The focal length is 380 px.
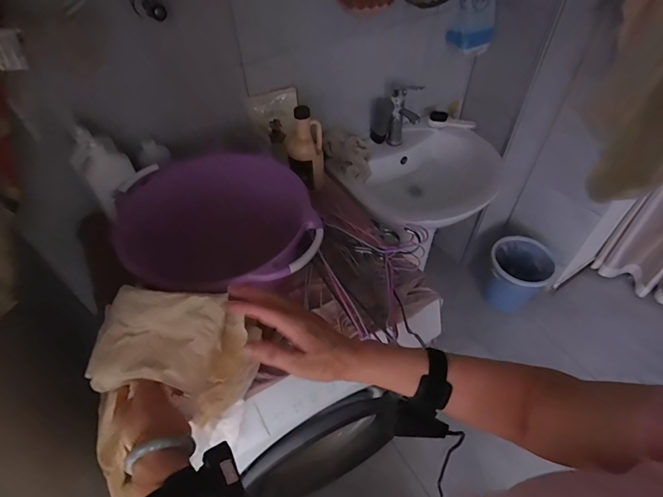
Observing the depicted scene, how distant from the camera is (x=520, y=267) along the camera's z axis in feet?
5.138

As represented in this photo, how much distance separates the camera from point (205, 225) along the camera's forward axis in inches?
31.32

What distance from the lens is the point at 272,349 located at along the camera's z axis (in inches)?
15.86

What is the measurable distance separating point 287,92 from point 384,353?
0.765m

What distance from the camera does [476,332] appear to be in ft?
5.362

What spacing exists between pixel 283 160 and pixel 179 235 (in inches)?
12.63

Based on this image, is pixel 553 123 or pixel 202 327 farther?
pixel 553 123

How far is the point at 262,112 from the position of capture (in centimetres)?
96.9

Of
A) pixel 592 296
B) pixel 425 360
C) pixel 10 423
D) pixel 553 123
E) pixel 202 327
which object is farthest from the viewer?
pixel 592 296

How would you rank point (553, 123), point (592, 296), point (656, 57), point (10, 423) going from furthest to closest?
point (592, 296) → point (553, 123) → point (656, 57) → point (10, 423)

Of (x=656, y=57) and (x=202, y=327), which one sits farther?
(x=656, y=57)

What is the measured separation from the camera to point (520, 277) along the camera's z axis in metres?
1.530

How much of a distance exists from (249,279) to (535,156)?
1.371 metres

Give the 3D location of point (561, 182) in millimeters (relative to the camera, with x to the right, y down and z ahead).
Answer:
(945, -271, 1561)

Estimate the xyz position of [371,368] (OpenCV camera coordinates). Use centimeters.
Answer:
(4.4, 13.2, 41.8)

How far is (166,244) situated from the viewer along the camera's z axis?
2.571 ft

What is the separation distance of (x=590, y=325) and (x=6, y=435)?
202.2 centimetres

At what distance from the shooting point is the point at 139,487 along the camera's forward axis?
1.219 feet

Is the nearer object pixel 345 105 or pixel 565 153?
pixel 345 105

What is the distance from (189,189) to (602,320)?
1.840 m

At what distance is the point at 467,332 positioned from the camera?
1.611 m

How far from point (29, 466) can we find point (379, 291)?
2.154ft

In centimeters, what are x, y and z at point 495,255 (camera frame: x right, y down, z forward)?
(70.2, 2.9, 162.9)
